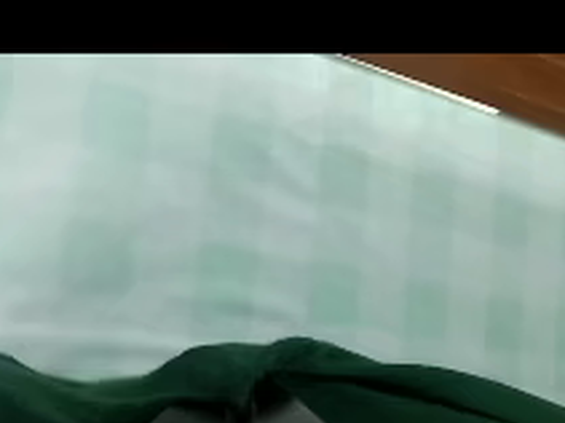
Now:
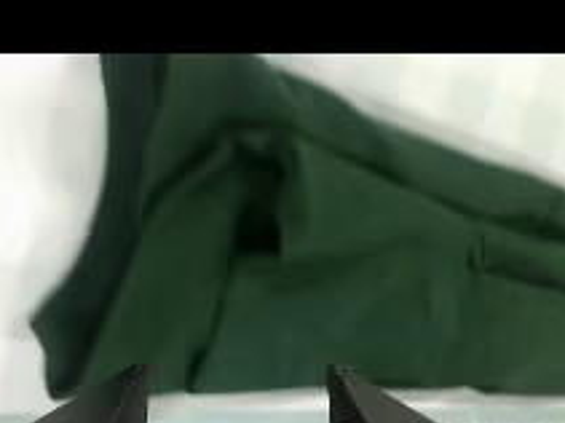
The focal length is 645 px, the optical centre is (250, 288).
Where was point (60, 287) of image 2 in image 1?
out of view
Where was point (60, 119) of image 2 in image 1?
out of view
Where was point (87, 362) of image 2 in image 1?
out of view
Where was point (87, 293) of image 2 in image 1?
out of view
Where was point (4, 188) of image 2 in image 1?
out of view
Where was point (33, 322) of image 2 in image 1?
out of view
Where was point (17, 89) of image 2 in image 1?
out of view
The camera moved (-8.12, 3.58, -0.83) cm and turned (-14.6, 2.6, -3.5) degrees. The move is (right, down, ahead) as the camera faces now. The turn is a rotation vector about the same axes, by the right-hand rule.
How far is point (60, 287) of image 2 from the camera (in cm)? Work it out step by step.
Same point in image 1: out of view, so can't triangulate
Depth ≈ 32.1 cm
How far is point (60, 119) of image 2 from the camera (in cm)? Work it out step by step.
Same point in image 1: out of view, so can't triangulate
Depth ≈ 30.5 cm
